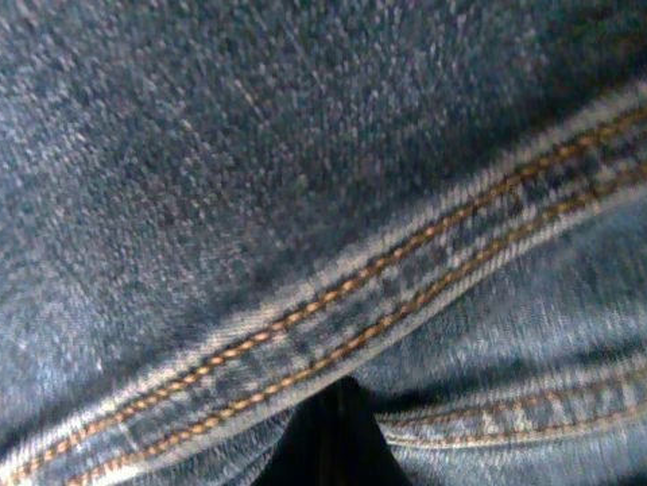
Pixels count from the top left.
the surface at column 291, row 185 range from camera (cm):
9.2
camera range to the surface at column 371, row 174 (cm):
9.2
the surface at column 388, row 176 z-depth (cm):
9.2
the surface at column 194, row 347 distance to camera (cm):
10.0
